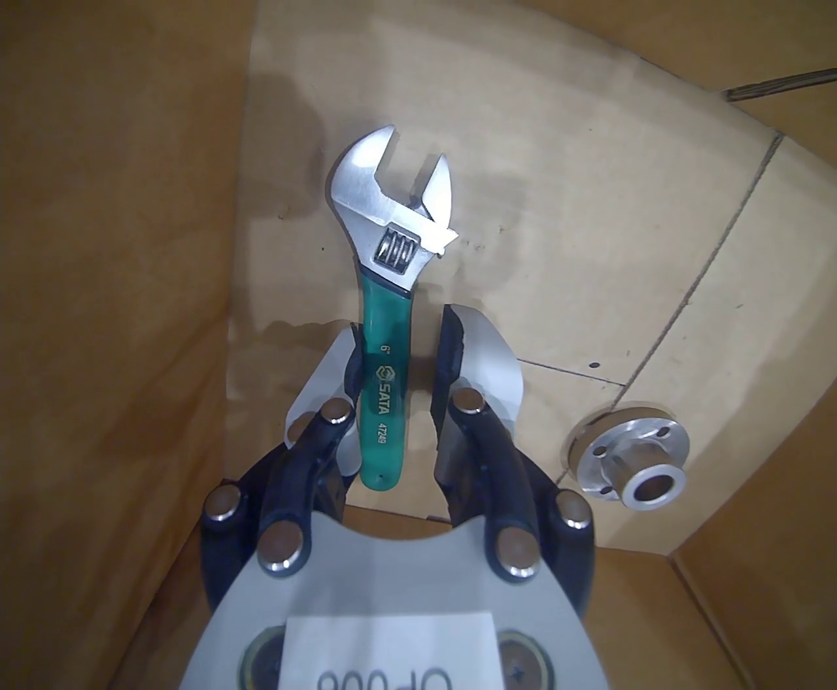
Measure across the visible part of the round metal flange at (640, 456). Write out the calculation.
Physical size ~ 5.3 cm
Endpoints: (570, 434), (684, 471)
Size in pixels = sqrt((684 - 570)**2 + (471 - 434)**2) = 120 px
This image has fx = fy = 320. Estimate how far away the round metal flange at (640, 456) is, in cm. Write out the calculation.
Distance = focal length * physical size / size in pixels = 320 * 5.3 / 120 = 14.1 cm
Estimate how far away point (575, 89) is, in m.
0.094
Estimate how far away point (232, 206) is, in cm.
10.7
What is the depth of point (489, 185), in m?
0.107
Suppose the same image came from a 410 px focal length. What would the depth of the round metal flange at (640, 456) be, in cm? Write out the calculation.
Distance = focal length * physical size / size in pixels = 410 * 5.3 / 120 = 18.1 cm
